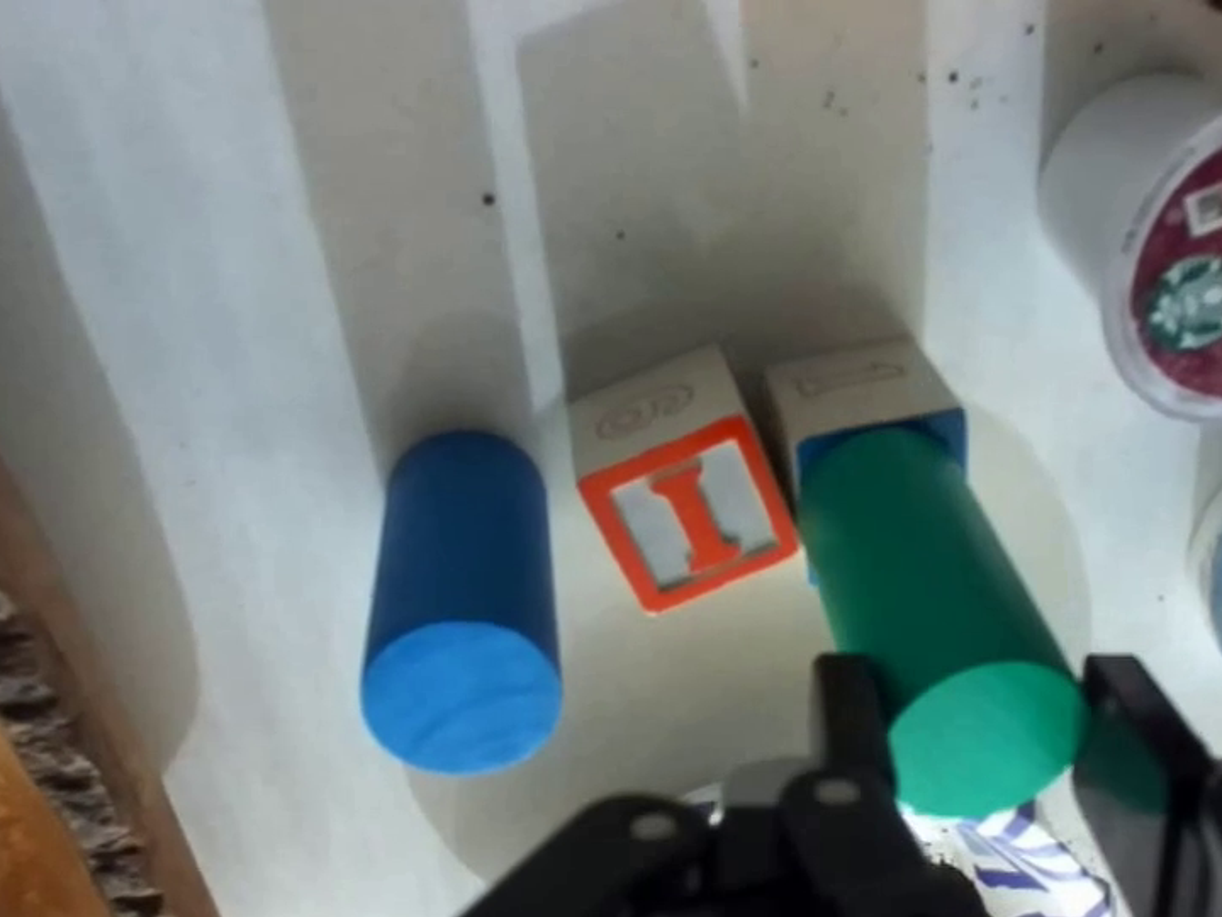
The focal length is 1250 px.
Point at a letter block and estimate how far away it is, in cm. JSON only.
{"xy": [681, 495], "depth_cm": 20.2}
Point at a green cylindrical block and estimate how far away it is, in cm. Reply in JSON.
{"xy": [930, 608], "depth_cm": 16.4}
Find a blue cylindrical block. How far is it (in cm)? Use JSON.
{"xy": [462, 685], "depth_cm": 18.0}
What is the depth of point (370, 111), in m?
0.191
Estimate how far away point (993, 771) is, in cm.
16.2
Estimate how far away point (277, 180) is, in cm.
19.4
